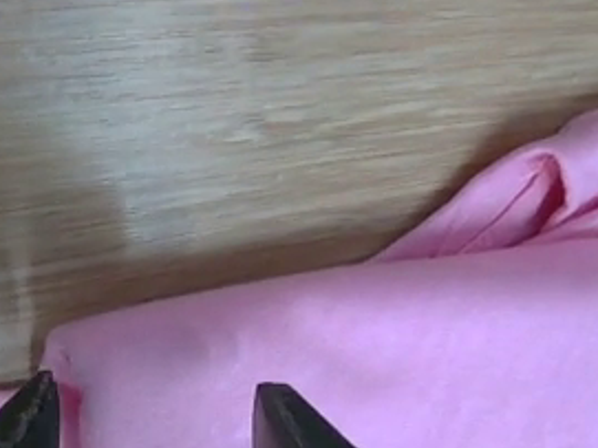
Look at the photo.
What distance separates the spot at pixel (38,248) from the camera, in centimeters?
15.2 centimeters.
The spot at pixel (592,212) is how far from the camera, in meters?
0.216 meters.
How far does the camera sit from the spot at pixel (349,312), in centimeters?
17.6 centimeters.
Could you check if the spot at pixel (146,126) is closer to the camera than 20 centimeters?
Yes.
